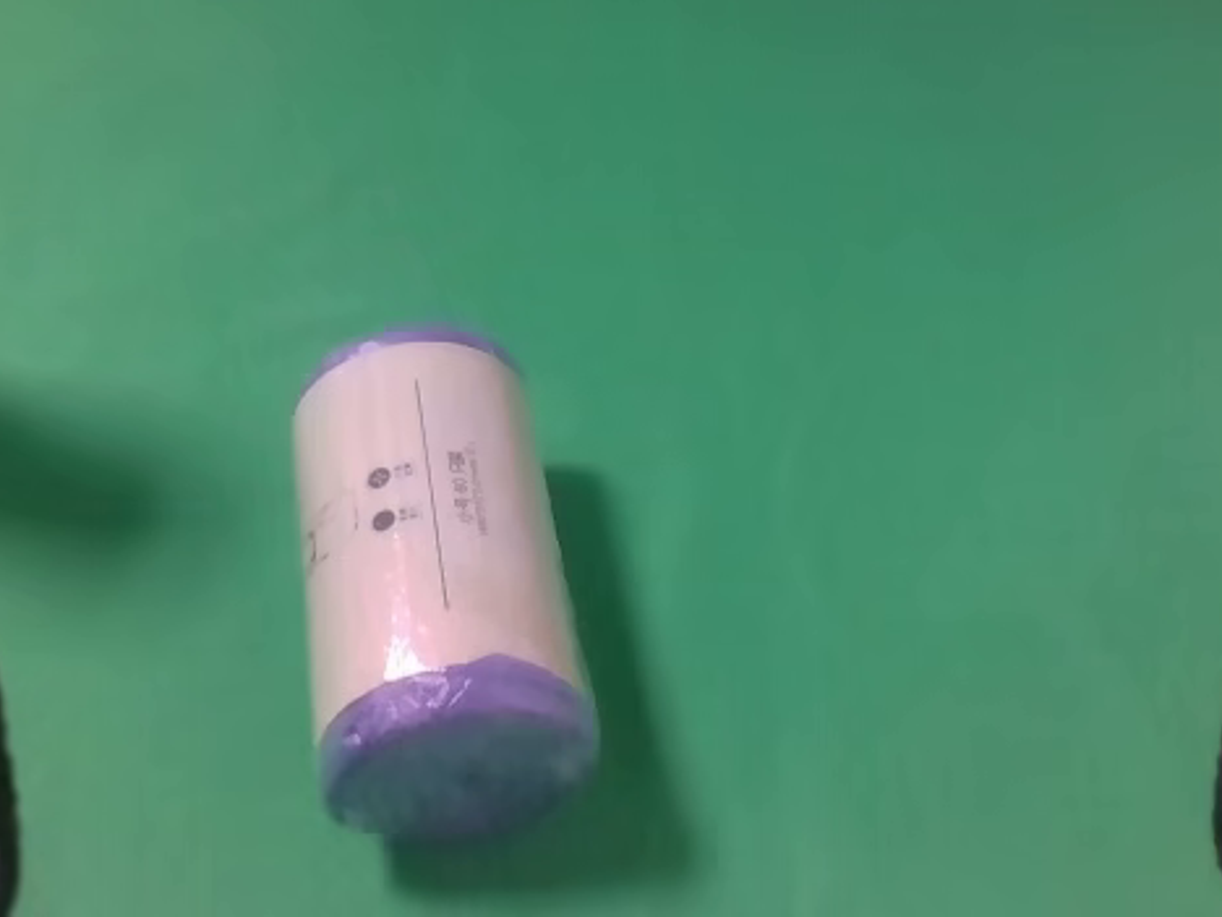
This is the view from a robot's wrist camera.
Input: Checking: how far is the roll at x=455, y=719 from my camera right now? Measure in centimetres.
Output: 33.4
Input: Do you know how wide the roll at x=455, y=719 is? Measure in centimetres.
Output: 6.0
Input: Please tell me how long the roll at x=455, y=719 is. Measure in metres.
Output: 0.124
